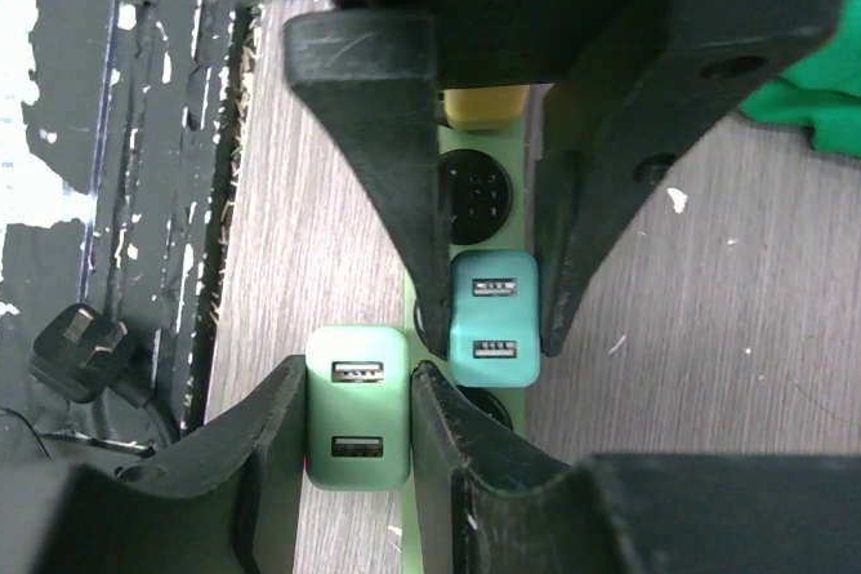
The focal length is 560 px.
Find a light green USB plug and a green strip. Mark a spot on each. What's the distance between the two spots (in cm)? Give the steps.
Light green USB plug: at (357, 355), depth ≈ 13.3 cm
Green strip: at (498, 142), depth ≈ 21.1 cm
Offset across the image ≈ 9.0 cm
Depth offset = 21.1 − 13.3 = 7.8 cm
Distance = √(offset across the image² + depth offset²) = √(9.0² + 7.8²) = 11.9 cm
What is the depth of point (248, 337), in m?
0.26
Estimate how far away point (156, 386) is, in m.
0.26
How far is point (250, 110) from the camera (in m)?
0.26
